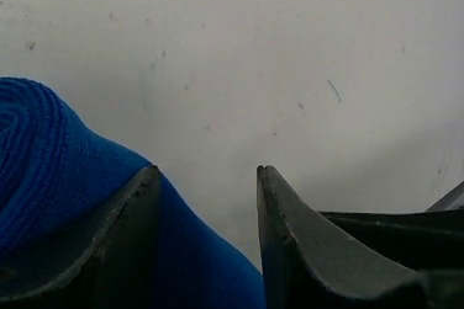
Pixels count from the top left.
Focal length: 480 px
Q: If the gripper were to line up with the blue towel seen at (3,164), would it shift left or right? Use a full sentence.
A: With respect to the fingers, the blue towel seen at (3,164) is located on the left.
